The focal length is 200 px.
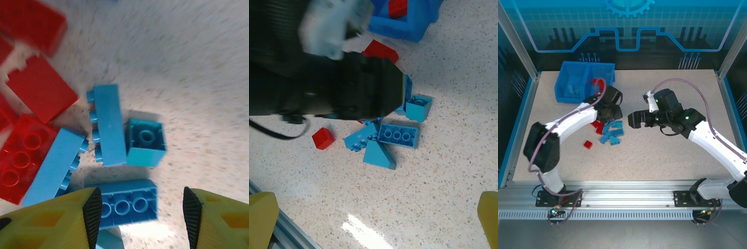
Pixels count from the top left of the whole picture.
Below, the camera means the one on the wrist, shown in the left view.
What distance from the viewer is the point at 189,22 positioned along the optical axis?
0.195 m

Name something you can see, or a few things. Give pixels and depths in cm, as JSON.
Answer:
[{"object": "upside-down blue brick", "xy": [124, 202], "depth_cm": 17.8}]

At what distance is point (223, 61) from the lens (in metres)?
0.204

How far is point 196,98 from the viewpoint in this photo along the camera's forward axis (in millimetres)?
202

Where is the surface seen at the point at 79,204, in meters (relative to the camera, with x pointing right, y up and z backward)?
(-0.016, -0.029, -0.073)

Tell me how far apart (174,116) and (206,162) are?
0.062 meters

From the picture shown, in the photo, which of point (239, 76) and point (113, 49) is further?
point (239, 76)

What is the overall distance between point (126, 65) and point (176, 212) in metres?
0.158

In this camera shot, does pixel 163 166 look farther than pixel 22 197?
Yes

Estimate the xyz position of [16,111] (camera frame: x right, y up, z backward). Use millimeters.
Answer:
(-91, 11, -176)

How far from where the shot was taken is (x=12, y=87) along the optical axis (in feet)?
0.478

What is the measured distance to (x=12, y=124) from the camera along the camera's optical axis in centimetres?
15.5

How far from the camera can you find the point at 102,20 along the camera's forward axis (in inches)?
7.15

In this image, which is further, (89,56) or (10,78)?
(89,56)

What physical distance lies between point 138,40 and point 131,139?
0.306 ft

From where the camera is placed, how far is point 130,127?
6.95 inches

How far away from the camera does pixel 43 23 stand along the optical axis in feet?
0.504

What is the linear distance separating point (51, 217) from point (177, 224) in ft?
0.575
